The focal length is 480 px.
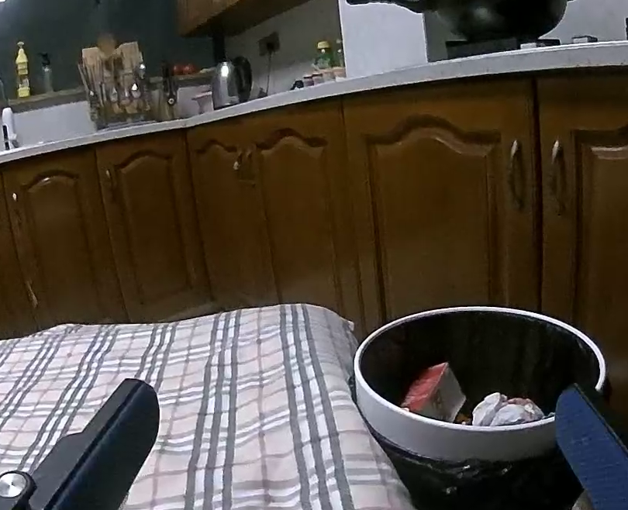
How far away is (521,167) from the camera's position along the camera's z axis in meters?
0.704

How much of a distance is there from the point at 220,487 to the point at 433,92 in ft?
2.393

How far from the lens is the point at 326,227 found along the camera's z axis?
44.68 inches

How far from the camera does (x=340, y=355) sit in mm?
425

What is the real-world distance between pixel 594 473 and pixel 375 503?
7.09 inches

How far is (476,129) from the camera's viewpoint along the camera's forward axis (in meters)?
0.752

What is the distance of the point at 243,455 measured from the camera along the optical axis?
0.304 metres

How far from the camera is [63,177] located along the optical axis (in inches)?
56.11

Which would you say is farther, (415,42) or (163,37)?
(163,37)

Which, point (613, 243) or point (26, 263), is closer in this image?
point (613, 243)

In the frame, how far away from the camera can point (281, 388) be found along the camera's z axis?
14.66 inches

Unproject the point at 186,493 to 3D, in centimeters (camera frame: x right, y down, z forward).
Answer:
(-8.3, 15.0, 27.1)

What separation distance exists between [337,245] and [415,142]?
1.135 feet

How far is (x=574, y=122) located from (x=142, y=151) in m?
1.377

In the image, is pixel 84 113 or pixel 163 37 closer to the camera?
pixel 84 113

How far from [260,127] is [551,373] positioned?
40.85 inches

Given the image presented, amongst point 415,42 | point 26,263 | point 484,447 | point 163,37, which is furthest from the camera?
point 163,37

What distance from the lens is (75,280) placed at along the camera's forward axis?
1.483m

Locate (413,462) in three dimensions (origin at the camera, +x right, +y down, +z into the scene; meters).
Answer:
(0.061, 0.131, 0.279)

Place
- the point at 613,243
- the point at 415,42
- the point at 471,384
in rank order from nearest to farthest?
the point at 471,384, the point at 613,243, the point at 415,42

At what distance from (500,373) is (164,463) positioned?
1.021 ft

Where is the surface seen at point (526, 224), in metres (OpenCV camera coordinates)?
(0.342, -0.049, 0.723)

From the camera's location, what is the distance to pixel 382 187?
959mm
